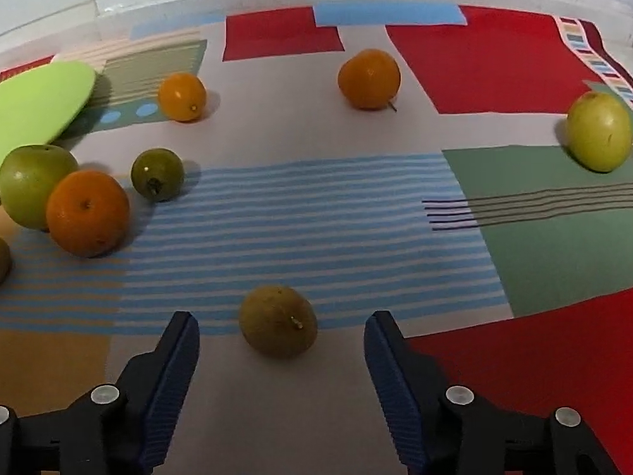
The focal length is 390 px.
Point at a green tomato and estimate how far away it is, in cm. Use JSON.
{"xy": [157, 172], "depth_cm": 18.9}
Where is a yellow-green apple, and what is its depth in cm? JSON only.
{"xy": [599, 133], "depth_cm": 17.0}
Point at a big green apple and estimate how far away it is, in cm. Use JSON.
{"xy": [32, 184], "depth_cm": 16.9}
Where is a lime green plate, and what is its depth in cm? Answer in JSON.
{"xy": [22, 114], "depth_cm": 29.6}
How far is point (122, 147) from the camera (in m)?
0.242
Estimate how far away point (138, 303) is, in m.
0.160
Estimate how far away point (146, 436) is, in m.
0.065
